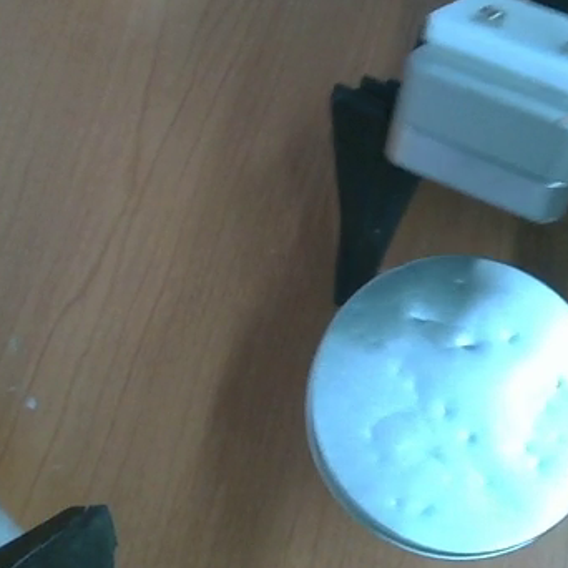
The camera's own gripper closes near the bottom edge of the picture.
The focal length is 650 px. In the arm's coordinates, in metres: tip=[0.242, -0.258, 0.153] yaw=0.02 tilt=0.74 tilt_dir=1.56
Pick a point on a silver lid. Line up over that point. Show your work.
Silver lid: pixel (459, 399)
Going straight down, the gripper lands at: (378, 536)
Error right in the image ≈ 0.022 m
Error up in the image ≈ 0.036 m
Image right, in the arm's axes = (cos(yaw), sin(yaw)) = (cos(0.02), sin(0.02)) = (1.000, 0.020)
Image up, in the arm's axes = (-sin(yaw), cos(yaw)) = (-0.020, 1.000)
Move = error right * image right + error up * image up = 0.022 * (1.000, 0.020) + 0.036 * (-0.020, 1.000) = (0.021, 0.036) m
Goal = tip + move = (0.242, -0.258) + (0.021, 0.036) = (0.263, -0.222) m
Distance to move = sqrt(0.021^2 + 0.036^2) = 0.042 m
Lined up before the move (within 0.02 m)? 0.042 >= 0.02, so no
